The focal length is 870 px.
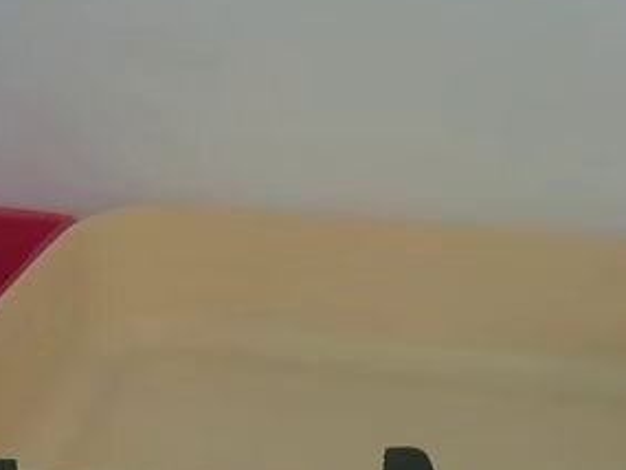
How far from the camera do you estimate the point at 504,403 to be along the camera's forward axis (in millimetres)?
453

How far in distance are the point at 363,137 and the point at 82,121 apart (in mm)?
166

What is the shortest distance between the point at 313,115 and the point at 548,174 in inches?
5.02

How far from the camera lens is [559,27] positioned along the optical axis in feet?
1.50

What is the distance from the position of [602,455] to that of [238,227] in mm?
216

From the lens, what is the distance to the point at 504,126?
0.48 m

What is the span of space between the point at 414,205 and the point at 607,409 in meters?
0.14

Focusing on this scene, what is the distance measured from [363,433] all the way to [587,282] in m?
0.15

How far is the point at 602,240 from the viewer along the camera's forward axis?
0.47m

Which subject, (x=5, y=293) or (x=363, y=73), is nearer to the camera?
(x=5, y=293)

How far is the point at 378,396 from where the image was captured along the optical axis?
457 mm

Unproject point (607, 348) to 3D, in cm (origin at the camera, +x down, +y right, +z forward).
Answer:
(6.0, 15.1, 47.7)

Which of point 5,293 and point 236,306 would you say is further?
point 236,306

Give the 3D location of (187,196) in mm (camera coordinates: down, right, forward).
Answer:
(-23, -76, 518)

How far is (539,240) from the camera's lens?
476 millimetres

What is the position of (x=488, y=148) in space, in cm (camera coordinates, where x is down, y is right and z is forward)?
(-4.5, 9.1, 48.3)

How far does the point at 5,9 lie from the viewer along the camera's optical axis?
486 mm

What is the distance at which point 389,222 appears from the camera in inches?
18.90

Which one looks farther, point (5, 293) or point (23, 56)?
point (23, 56)

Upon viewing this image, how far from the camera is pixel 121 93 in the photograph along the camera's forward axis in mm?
498

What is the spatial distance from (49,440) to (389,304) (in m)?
0.20
